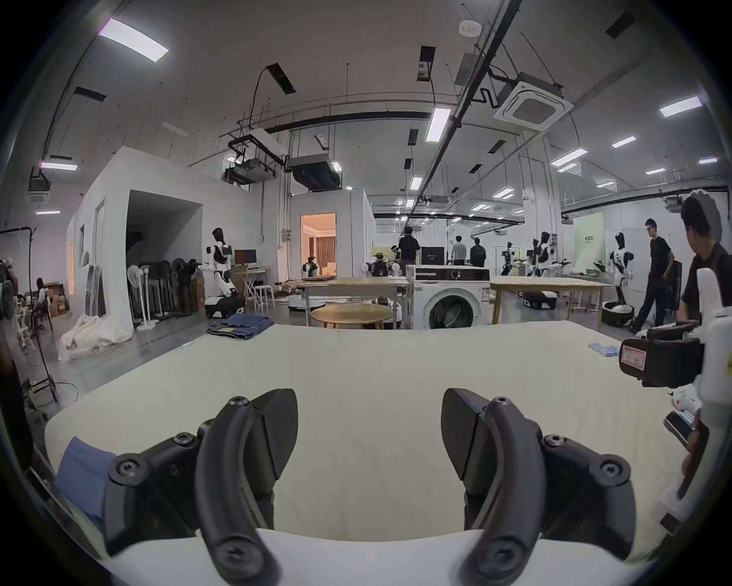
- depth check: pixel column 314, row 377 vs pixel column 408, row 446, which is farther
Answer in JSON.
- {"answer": "pixel column 314, row 377"}
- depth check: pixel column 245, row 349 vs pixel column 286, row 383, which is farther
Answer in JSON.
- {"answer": "pixel column 245, row 349"}
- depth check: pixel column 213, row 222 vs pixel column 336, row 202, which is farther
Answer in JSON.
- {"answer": "pixel column 336, row 202"}
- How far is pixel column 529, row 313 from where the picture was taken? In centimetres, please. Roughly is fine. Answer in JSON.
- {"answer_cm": 351}
